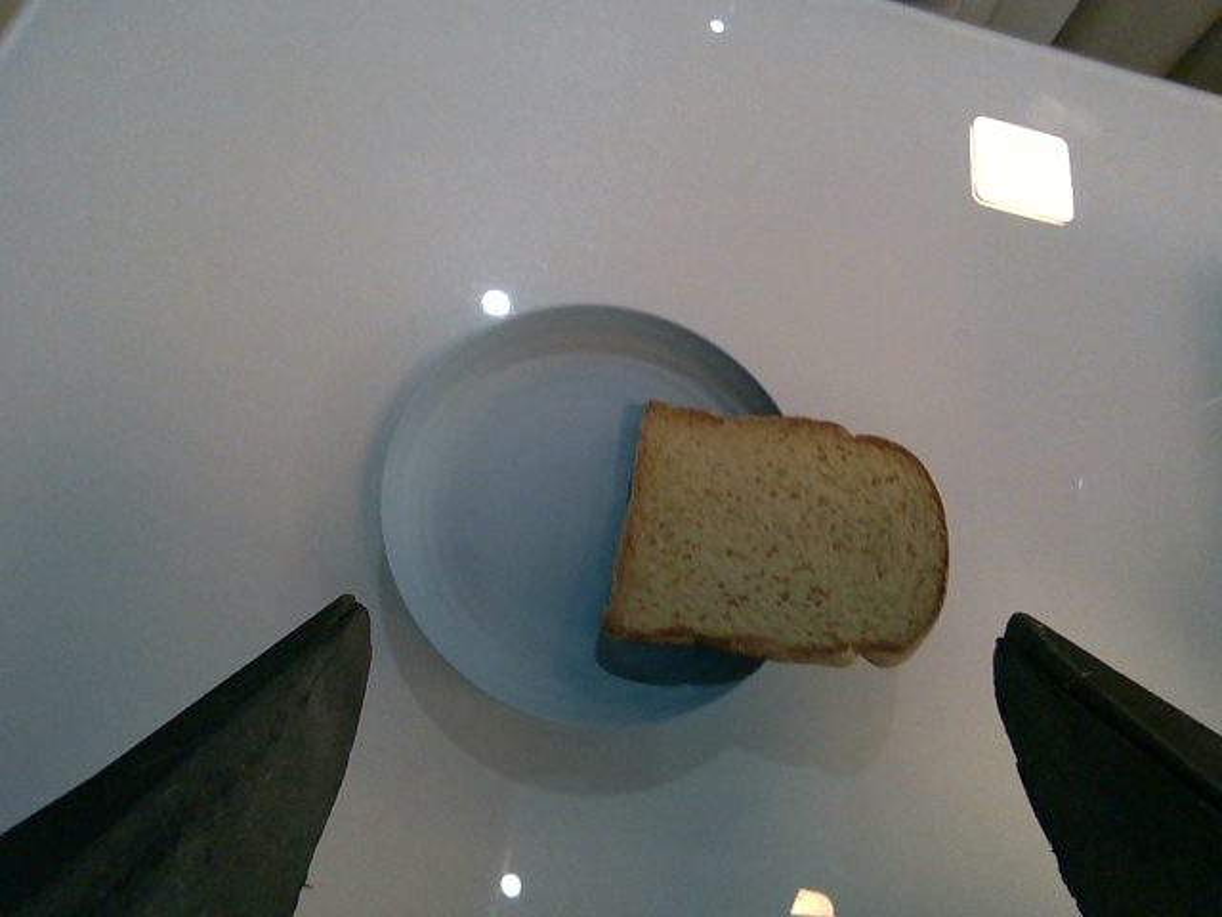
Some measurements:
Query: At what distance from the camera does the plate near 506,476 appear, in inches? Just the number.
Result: 14.2
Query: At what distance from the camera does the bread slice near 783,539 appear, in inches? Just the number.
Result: 13.0
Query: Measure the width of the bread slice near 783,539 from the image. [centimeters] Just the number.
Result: 13.7
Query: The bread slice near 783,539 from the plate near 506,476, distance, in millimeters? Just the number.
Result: 130
